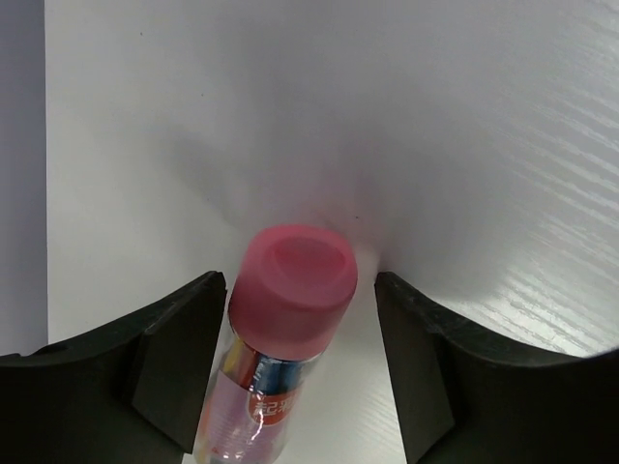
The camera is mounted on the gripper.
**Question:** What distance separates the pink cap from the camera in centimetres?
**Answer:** 12.4cm

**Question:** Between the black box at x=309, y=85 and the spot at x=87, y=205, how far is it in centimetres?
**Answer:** This photo doesn't show any black box.

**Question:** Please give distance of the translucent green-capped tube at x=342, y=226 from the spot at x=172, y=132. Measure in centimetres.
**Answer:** I'd need a view that shows the translucent green-capped tube, and this one doesn't.

